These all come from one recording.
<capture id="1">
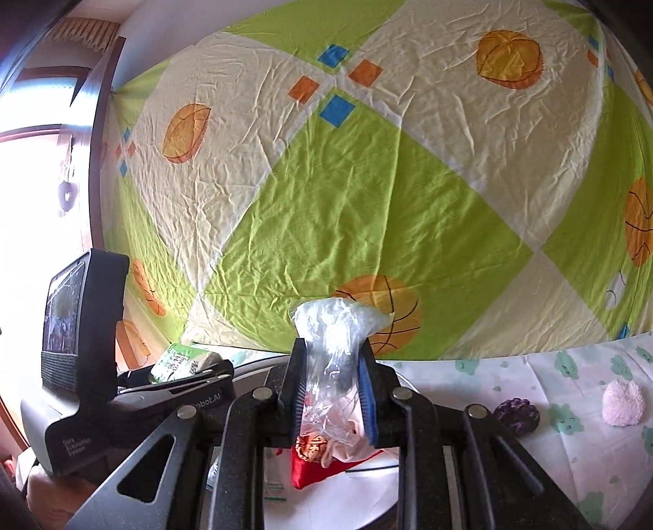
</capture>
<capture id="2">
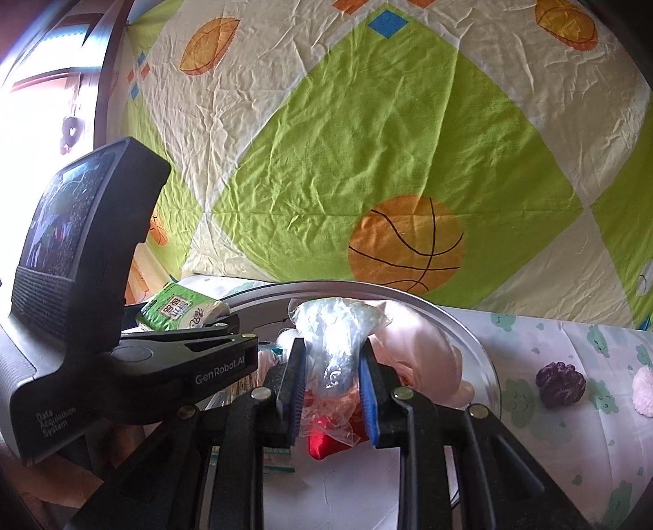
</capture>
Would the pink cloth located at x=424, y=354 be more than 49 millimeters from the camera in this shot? Yes
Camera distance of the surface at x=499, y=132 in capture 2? Roughly 186 millimeters
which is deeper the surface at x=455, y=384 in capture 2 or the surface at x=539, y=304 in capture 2 The surface at x=539, y=304 in capture 2
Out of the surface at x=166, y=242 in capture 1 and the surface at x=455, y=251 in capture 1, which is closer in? The surface at x=455, y=251 in capture 1
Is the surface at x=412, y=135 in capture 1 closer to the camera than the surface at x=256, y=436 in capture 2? No
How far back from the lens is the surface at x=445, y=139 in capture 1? Roughly 247 millimeters
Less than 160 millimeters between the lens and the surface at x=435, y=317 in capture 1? No
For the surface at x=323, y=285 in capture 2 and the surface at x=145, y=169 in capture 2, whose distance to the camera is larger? The surface at x=323, y=285 in capture 2
